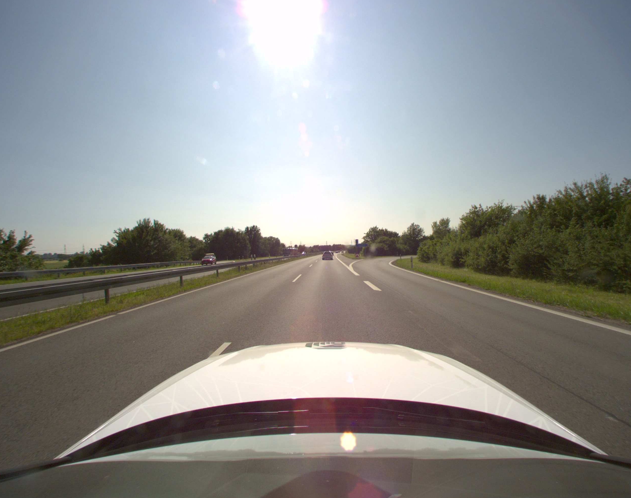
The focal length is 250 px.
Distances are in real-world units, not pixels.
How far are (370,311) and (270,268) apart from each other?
674 inches

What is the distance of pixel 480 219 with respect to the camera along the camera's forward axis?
2429 cm

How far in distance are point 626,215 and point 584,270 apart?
4388 mm

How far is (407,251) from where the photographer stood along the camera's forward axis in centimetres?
7077

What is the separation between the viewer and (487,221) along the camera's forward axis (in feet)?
77.5

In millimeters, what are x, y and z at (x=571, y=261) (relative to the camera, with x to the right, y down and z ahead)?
(12752, 596, 11871)

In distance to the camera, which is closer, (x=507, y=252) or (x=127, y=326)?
(x=127, y=326)

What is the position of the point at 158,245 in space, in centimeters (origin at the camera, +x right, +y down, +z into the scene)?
(-2320, -46, 3690)

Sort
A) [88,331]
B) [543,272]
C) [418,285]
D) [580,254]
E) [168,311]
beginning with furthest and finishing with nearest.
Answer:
[543,272], [580,254], [418,285], [168,311], [88,331]

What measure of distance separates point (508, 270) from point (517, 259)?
5.01 feet

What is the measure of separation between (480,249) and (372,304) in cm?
1751

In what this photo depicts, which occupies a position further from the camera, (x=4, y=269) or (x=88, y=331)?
(x=4, y=269)

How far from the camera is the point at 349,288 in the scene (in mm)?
9979

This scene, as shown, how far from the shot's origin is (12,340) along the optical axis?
15.6 ft

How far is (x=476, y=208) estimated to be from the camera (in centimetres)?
2608

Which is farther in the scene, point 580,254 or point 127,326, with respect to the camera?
point 580,254

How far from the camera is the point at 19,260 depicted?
20721 millimetres

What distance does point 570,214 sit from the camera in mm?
15479

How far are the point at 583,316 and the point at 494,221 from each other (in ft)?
70.2

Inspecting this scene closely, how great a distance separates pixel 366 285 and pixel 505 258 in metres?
12.9

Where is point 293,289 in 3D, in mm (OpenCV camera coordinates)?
(-862, 1605, 9723)

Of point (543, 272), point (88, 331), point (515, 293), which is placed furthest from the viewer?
point (543, 272)

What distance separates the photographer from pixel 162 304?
7489 millimetres
